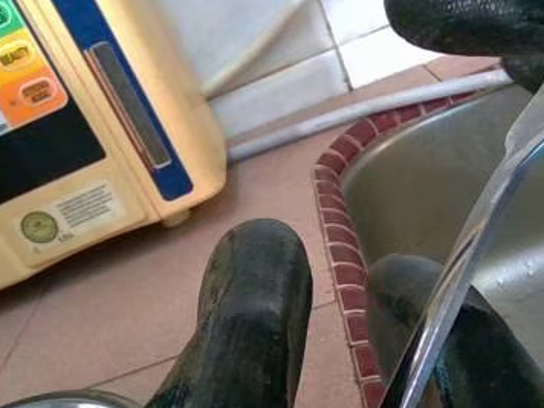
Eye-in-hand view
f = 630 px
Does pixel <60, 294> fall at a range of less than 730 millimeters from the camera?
yes
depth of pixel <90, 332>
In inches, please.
about 12.0 inches
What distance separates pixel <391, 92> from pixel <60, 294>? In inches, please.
about 10.3 inches
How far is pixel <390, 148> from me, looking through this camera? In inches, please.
about 15.6 inches
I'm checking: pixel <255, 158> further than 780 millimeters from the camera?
no
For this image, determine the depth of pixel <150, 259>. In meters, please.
about 0.349 meters
